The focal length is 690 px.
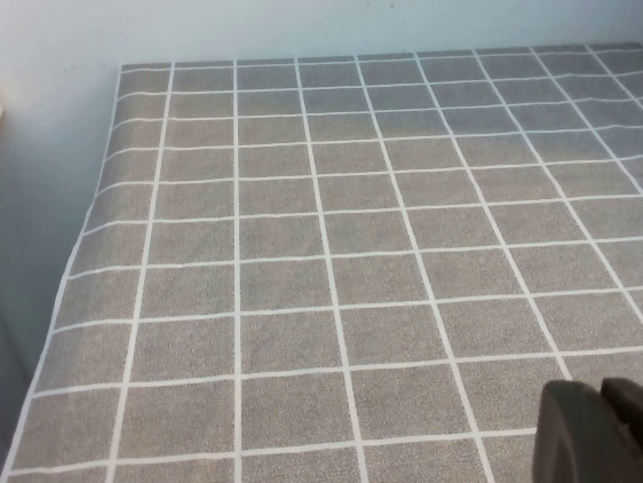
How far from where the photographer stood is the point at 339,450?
290 mm

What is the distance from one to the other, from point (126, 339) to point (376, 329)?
0.409 feet

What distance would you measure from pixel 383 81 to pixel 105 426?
367 millimetres

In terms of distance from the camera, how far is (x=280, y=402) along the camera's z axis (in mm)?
311

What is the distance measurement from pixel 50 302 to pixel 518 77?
51.3cm

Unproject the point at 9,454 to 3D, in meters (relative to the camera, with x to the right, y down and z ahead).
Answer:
(-0.131, 0.090, 0.291)

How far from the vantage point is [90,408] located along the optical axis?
0.309 meters

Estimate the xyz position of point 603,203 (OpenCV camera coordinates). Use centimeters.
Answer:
(17.4, -2.4, 42.9)

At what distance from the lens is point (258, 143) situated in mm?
491

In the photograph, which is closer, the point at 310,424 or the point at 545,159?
the point at 310,424

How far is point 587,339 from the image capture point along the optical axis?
339 mm

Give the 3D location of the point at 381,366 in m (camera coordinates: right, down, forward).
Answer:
(0.029, 0.060, 0.327)

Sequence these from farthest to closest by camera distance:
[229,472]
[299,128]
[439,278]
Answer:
[299,128] → [439,278] → [229,472]

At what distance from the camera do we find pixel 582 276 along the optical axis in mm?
376

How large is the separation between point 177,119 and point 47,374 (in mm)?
247

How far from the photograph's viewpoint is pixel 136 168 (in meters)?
0.465

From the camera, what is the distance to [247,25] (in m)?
0.572

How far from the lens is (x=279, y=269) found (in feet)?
1.257

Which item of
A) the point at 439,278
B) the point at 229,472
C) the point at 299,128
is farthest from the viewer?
the point at 299,128

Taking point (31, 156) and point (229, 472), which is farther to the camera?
point (31, 156)

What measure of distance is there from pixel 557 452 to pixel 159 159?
411 mm

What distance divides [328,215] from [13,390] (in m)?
0.507

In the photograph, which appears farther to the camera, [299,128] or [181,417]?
[299,128]
